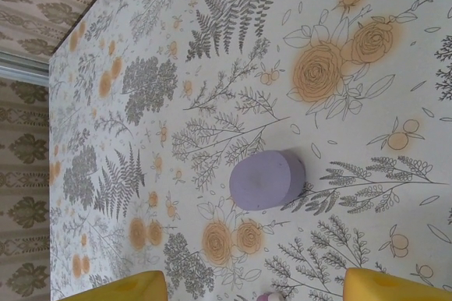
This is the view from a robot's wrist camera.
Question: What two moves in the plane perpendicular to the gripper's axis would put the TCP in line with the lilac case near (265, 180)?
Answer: right by 0.9cm, down by 2.7cm

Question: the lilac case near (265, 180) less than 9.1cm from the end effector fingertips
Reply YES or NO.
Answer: NO

